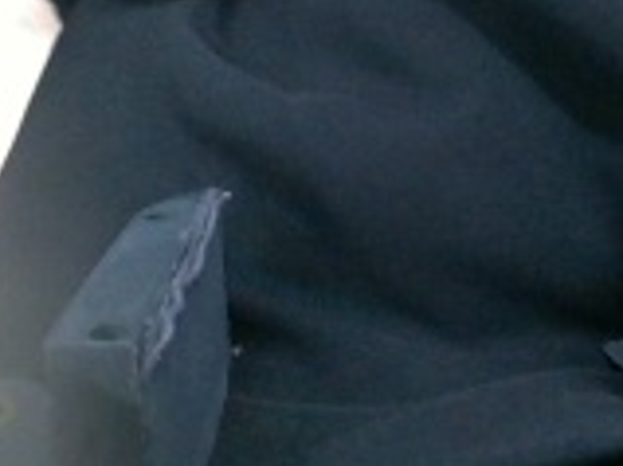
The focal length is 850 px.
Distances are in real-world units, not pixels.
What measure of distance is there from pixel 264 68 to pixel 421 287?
2.17 inches

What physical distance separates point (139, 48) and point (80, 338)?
0.102m

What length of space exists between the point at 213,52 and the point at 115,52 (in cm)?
2.2

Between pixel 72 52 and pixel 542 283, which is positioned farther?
pixel 72 52

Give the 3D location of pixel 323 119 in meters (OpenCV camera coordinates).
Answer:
(0.002, -0.017, 0.128)

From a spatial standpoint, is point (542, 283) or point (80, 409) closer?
point (80, 409)

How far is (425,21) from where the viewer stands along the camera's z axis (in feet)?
0.426

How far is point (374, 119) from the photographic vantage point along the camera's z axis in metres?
0.125

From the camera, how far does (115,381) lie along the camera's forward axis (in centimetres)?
6.8

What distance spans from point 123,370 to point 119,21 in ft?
0.380

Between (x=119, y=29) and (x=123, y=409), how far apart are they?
0.115m

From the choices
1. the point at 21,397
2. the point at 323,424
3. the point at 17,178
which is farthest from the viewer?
the point at 17,178

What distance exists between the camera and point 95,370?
0.224ft

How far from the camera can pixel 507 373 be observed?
10.5 cm

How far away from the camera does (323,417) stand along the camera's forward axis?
102mm

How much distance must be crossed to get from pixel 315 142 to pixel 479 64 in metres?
0.027

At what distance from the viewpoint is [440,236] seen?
113 mm

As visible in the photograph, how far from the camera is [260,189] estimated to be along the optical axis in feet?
0.422

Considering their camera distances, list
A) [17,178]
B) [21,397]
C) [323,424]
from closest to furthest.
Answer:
[21,397] < [323,424] < [17,178]

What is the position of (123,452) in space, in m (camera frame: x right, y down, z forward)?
(-0.015, 0.017, 0.068)

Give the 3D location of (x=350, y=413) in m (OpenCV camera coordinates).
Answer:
(0.005, 0.021, 0.101)

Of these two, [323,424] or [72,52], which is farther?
[72,52]

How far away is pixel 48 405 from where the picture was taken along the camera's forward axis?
0.065 m
